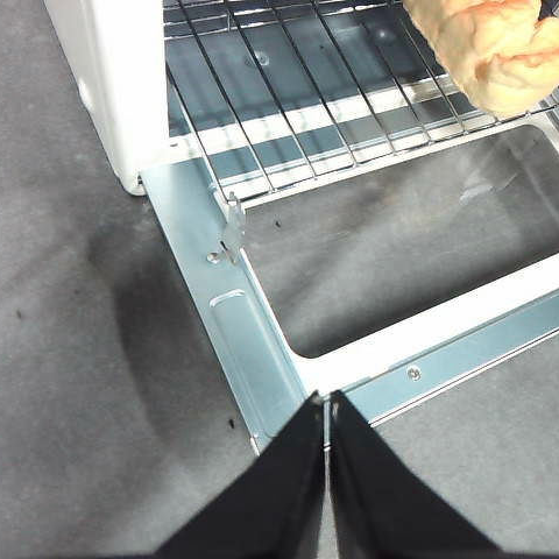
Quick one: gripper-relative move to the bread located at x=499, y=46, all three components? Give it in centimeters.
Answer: 8.6 centimeters right, 8.8 centimeters up and 18.9 centimeters forward to get there.
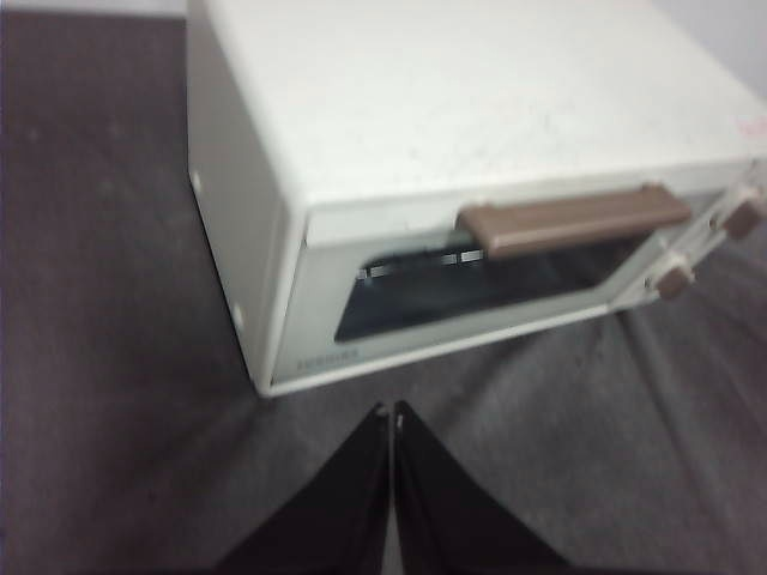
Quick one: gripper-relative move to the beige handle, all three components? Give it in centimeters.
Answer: 8.7 centimeters right, 0.9 centimeters up and 15.3 centimeters forward to get there.
